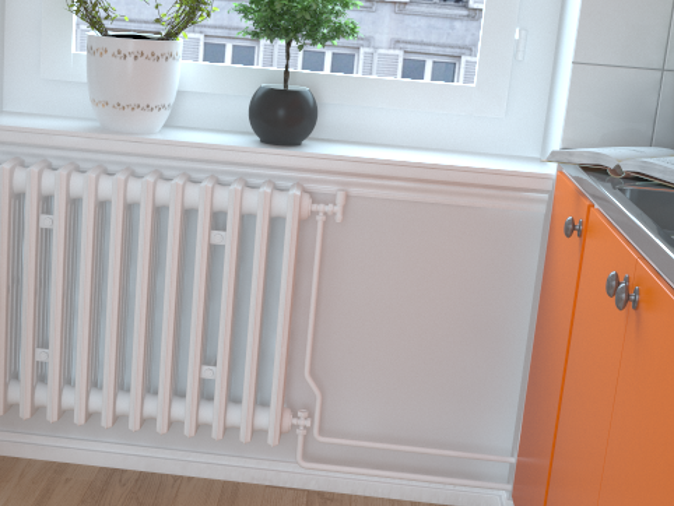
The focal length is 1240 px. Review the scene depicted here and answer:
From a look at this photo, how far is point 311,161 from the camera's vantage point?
2.71 metres

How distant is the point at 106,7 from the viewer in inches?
108

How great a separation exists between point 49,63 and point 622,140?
1.31 m

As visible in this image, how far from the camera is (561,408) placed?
2.32 meters

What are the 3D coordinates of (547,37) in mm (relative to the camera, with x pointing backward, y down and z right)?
(-2875, -489, 474)

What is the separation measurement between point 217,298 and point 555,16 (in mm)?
998

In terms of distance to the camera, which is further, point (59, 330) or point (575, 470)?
point (59, 330)

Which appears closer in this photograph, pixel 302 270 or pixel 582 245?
pixel 582 245

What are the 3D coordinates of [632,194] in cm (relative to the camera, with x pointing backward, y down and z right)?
(-220, -10, 51)

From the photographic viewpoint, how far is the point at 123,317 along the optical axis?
9.20 ft

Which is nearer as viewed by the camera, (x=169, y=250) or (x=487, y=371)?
(x=169, y=250)

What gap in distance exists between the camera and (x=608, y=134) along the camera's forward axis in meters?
2.65

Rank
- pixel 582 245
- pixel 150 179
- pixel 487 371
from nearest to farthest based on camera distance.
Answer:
pixel 582 245, pixel 150 179, pixel 487 371

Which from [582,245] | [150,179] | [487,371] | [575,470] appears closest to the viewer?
[575,470]

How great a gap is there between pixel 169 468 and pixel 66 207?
0.69m

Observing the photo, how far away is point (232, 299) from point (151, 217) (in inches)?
9.9

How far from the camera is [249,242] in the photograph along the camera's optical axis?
2.81 m

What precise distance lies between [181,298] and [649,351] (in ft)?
4.40

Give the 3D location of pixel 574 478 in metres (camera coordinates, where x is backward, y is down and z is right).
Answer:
(-2.13, 0.38, 0.40)

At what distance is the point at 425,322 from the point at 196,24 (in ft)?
2.85

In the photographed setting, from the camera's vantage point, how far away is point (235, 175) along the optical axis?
2770 millimetres

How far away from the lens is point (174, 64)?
2.74m

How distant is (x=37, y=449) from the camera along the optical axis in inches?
115
